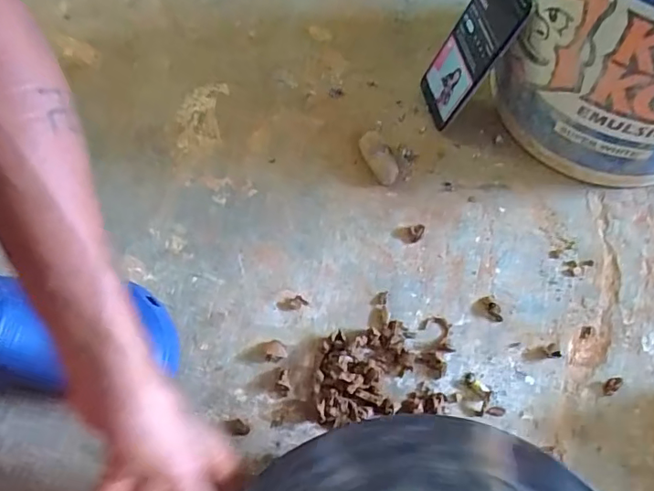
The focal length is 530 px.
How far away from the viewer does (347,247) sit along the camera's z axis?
0.540m

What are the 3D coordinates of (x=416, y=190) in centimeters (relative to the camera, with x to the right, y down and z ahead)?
(9.7, -5.7, 56.9)

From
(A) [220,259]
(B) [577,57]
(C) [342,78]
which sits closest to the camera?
(B) [577,57]

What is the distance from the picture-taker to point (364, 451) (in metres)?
0.366

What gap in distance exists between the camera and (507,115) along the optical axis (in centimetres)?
59.7

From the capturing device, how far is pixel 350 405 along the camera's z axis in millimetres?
461

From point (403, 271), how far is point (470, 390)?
13.5 centimetres

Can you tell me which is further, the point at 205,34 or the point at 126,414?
the point at 205,34

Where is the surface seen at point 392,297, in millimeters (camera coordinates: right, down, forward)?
(65, 53, 515)

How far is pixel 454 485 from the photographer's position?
1.162ft

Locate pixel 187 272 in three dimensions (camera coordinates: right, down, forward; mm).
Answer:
(-137, 28, 533)

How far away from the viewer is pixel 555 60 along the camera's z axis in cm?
48.0

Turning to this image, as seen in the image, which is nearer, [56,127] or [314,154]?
[56,127]

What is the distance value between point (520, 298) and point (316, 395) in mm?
222

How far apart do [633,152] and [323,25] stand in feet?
1.239

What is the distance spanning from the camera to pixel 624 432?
0.447 m

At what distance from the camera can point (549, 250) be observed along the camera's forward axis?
1.740ft

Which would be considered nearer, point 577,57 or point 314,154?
point 577,57

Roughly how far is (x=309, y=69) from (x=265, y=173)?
15.2cm

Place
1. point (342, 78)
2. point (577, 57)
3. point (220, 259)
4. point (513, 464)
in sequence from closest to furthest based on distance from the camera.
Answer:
1. point (513, 464)
2. point (577, 57)
3. point (220, 259)
4. point (342, 78)

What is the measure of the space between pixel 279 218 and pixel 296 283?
0.074m

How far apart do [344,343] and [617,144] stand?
0.321 m

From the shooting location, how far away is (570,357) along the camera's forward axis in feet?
1.590
